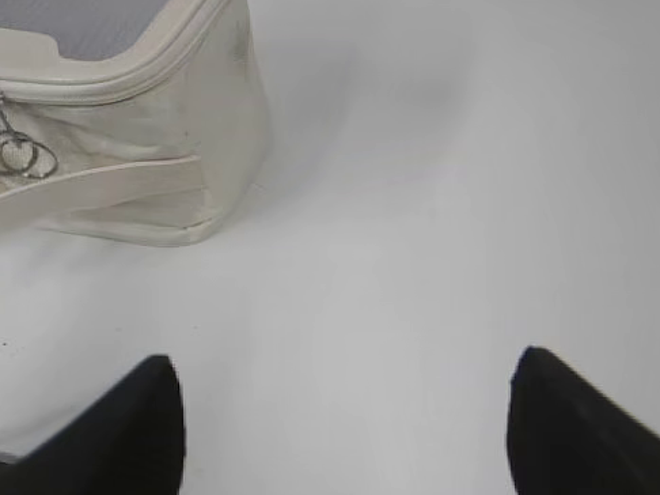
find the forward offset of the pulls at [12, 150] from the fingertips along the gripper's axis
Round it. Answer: About 0.25m along the axis.
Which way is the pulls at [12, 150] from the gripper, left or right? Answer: left
